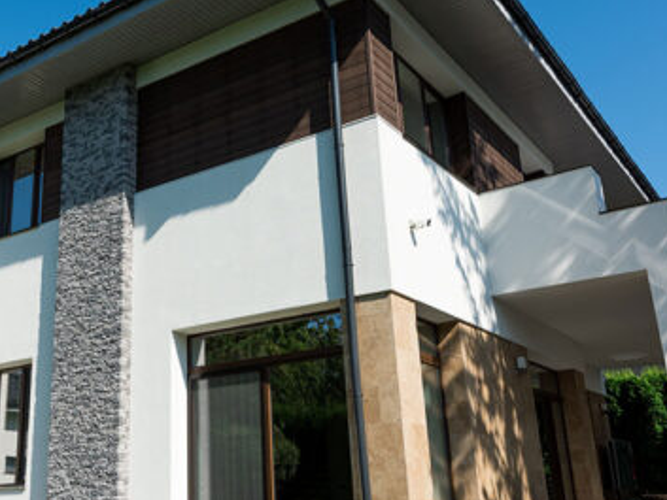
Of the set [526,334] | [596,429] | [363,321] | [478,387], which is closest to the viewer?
[363,321]

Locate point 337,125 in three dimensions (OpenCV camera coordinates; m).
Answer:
(0.02, -1.43, 8.60)

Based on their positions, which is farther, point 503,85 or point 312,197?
point 503,85

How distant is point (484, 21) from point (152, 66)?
466cm

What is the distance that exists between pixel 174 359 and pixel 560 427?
746cm

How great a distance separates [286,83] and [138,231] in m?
2.83

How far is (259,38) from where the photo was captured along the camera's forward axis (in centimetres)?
972

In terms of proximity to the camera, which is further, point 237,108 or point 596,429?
point 596,429

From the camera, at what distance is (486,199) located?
11003mm

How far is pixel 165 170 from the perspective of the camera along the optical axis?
10045mm

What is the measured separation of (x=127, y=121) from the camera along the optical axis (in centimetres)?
1037

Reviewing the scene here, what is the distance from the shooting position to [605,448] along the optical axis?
15404mm

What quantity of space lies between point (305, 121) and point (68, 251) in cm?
398

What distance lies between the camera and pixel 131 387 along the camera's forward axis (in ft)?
30.8

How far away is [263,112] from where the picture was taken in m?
9.43

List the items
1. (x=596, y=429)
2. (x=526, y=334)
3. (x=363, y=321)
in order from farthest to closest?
(x=596, y=429)
(x=526, y=334)
(x=363, y=321)

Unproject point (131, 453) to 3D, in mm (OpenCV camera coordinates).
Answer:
(-2535, 2562, 9124)

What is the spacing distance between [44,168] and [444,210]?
6276 mm

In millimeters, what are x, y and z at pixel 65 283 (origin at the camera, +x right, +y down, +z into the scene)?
(-3817, 484, 10227)

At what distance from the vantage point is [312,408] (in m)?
8.43

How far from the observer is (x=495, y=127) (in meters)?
12.7

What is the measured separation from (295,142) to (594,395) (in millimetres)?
9677
